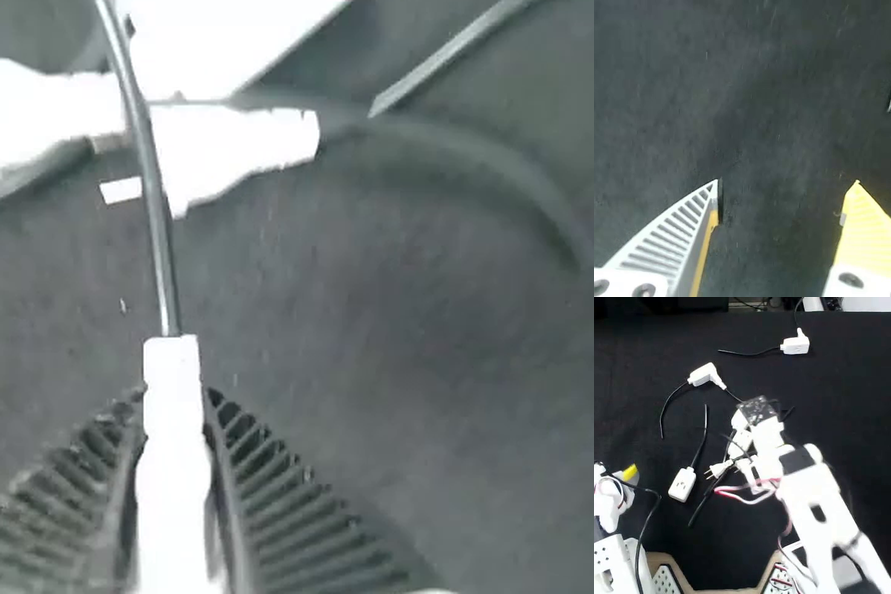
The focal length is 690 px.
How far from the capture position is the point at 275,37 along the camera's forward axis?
0.151 m

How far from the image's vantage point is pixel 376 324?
0.601 feet

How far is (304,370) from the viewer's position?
0.184 meters

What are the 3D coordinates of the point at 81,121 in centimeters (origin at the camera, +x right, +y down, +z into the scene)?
(-4.8, -3.9, 15.2)

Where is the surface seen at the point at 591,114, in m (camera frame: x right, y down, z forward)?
(0.070, -0.044, 0.176)

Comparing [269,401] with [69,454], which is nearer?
[69,454]

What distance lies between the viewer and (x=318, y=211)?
176mm

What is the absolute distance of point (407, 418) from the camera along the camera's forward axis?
0.189 meters

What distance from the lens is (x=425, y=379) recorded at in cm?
18.7

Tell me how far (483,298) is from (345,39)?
73 mm

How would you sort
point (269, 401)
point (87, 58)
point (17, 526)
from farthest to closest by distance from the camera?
1. point (269, 401)
2. point (87, 58)
3. point (17, 526)

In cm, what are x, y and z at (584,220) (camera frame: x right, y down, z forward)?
(7.0, -1.9, 18.2)

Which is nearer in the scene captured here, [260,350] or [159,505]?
[159,505]

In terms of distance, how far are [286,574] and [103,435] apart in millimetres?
38

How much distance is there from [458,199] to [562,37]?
43 mm

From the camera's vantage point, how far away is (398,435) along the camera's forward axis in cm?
19.0

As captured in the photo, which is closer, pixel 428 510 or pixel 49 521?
pixel 49 521

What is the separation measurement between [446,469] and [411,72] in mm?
103

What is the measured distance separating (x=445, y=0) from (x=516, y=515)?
134 mm

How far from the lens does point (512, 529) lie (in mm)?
197

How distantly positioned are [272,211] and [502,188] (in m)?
0.056

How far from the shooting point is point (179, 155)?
6.24 inches

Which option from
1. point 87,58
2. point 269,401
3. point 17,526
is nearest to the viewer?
point 17,526
